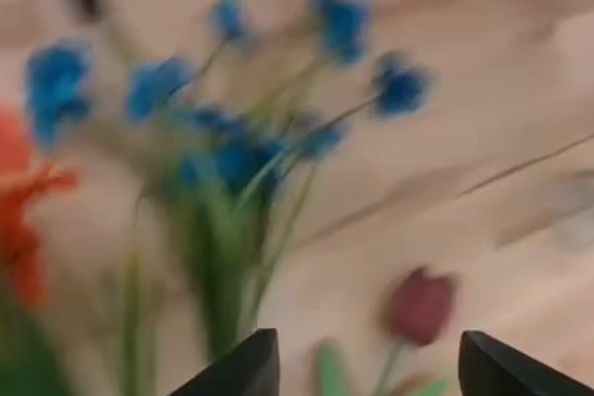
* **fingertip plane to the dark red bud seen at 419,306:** 22.8 cm
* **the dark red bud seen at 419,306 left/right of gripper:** right
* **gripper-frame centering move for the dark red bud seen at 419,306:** right: 5.4 cm; down: 9.4 cm
